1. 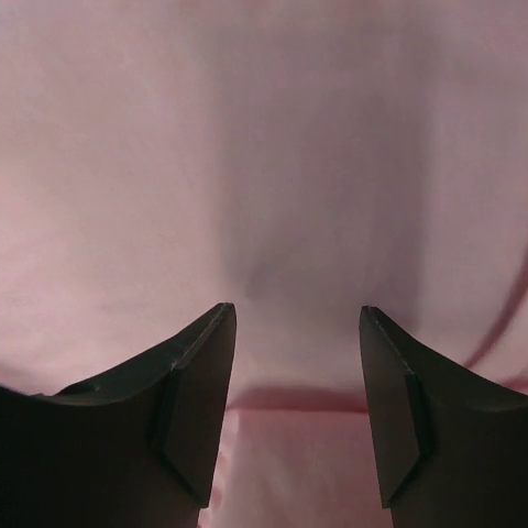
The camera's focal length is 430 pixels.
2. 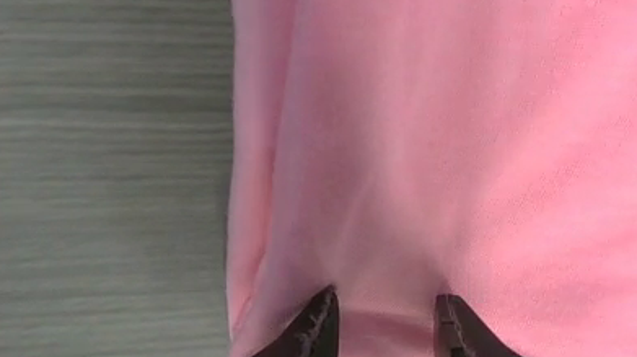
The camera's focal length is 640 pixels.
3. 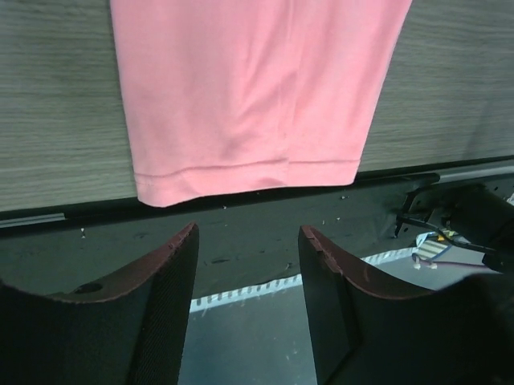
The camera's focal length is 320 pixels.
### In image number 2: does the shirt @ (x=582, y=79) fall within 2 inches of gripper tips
No

